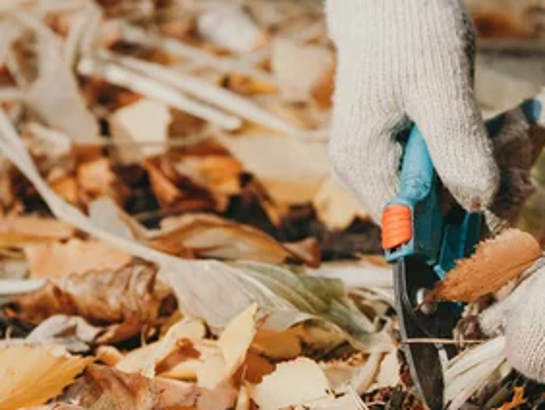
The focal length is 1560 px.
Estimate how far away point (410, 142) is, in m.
0.72
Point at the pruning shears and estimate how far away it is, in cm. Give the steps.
Pixel: (430, 260)
Opposite edges: (418, 128), (422, 399)
Apparent size = √((422 - 418)² + (399 - 128)²) = 271 px
True size ≈ 12.1 cm
Distance from the camera = focal length × true size / apparent size = 1560 × 12.1 / 271 = 69.7 cm
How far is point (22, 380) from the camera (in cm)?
71.4
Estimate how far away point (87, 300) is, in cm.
82.4
